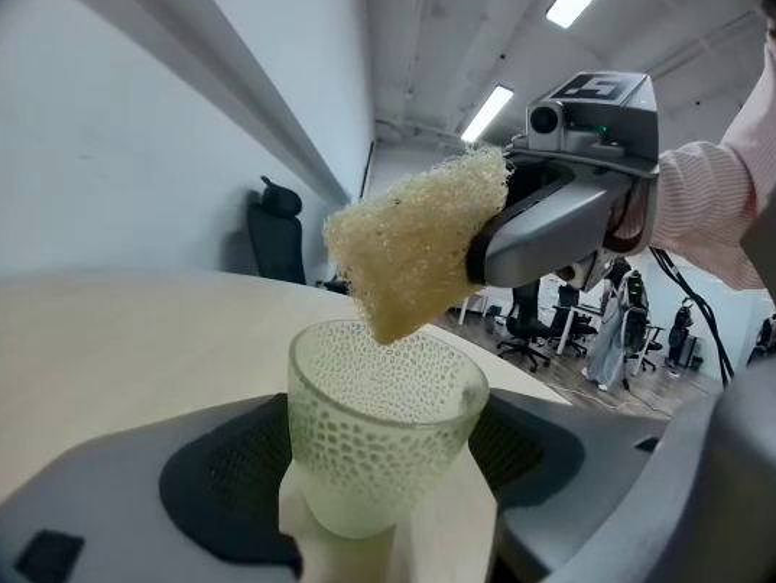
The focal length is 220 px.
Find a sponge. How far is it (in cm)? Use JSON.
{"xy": [398, 245], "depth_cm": 6.9}
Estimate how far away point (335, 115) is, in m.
1.409
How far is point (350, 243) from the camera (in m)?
0.068
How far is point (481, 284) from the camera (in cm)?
8.1
